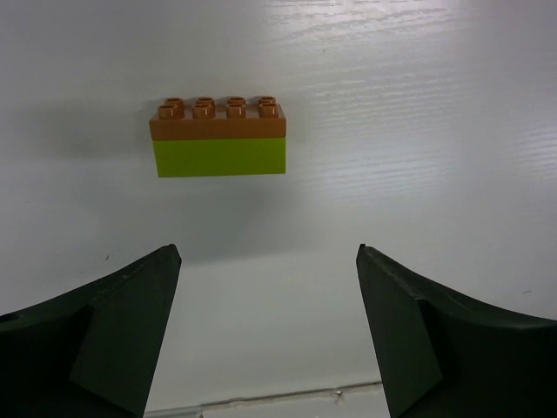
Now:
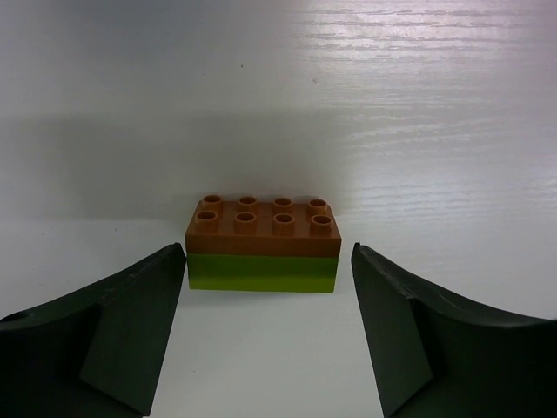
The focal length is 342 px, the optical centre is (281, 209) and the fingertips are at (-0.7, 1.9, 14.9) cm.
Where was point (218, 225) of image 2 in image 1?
[178, 114]
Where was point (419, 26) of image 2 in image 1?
out of view
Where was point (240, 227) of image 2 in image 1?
[198, 113]
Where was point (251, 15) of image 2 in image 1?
out of view
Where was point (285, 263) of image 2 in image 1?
[240, 144]
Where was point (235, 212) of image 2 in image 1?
[193, 105]
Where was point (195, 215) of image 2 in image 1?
[157, 114]
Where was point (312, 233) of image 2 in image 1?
[261, 116]
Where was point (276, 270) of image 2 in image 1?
[233, 151]
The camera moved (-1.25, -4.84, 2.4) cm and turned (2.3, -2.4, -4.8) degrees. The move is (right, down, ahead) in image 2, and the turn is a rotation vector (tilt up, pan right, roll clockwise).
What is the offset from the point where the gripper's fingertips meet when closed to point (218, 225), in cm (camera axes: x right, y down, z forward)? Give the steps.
In image 1: (178, 114)
Lens distortion: small
Without the rotation = (178, 114) rotated by (-2.3, 2.4, 4.8) degrees = (202, 122)
Disparity in y = 122 - 225 = -103 px
Pixels from centre = 122 - 209 = -87 px
Depth = (focal length × move down - pixels from centre × move ahead) / disparity = (342 × (-4.84) - (-87) × 2.4) / (-103) = (-1655.28 - (-208.8)) / (-103) = -1446.48 / (-103) = 14.0 cm
Right of the camera = (x - centre x) × depth / focal length = (218 - 281) × 14.0 / 342 = -2.6 cm
Down from the camera = (y - centre y) × depth / focal length = (225 - 209) × 14.0 / 342 = 0.7 cm
Offset = (right, down, depth) - fingertips = (-2.6, 0.7, 14.0) - (-0.7, 1.9, 14.9) = (-1.9, -1.2, -0.9) cm
Between the fingers? maybe
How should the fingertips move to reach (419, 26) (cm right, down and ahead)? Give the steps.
In image 1: out of view, so can't triangulate
Depth by eye ≈ 13.4 cm
Right of the camera = (x - centre x) × depth / focal length = (419 - 281) × 13.4 / 342 = 5.4 cm
Down from the camera = (y - centre y) × depth / focal length = (26 - 209) × 13.4 / 342 = -7.2 cm
Offset = (right, down, depth) - fingertips = (5.4, -7.2, 13.4) - (-0.7, 1.9, 14.9) = (6.1, -9.1, -1.5) cm
Between the fingers? no
